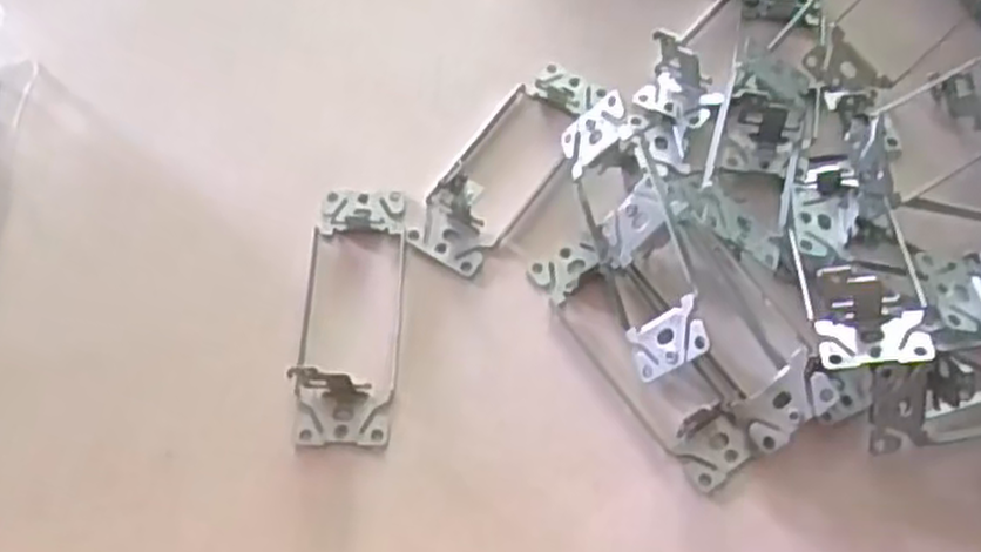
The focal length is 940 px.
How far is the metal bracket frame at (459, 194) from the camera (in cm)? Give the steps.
Edges: (578, 75), (434, 258)
True span ≈ 9.4 cm
Span in pixels = √((578 - 434)² + (258 - 75)²) = 233 px
Distance from the camera = focal length · true span / span in pixels = 940 · 9.4 / 233 = 37.9 cm
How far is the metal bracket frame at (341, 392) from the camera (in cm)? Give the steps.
Edges: (359, 190), (336, 444)
True span ≈ 9.4 cm
Span in pixels = √((359 - 336)² + (444 - 190)²) = 255 px
Distance from the camera = focal length · true span / span in pixels = 940 · 9.4 / 255 = 34.7 cm
